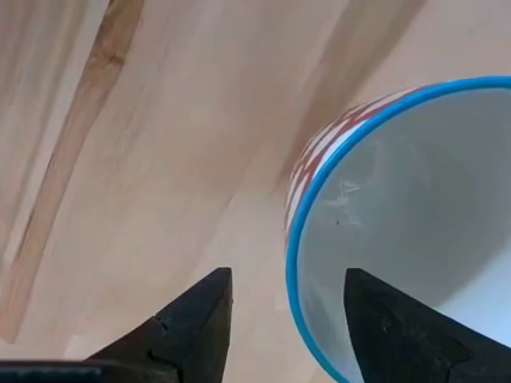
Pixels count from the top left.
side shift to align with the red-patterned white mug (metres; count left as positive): -0.069
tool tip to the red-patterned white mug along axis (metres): 0.018
